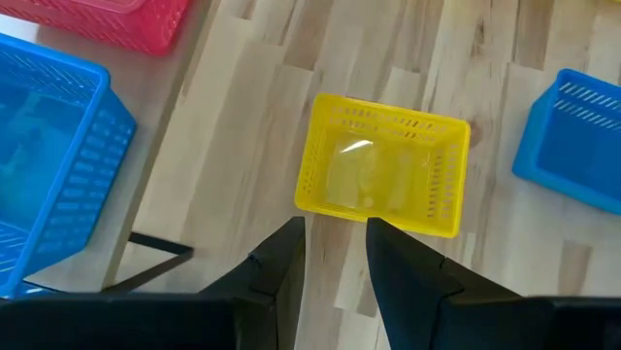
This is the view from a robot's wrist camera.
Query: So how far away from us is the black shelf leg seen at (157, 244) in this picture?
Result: 33.7 cm
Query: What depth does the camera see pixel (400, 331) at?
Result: 7.8 cm
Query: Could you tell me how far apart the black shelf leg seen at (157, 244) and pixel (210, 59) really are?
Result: 22.1 cm
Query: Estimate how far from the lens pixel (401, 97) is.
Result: 37.0 cm
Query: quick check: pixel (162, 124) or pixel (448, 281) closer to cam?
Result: pixel (448, 281)
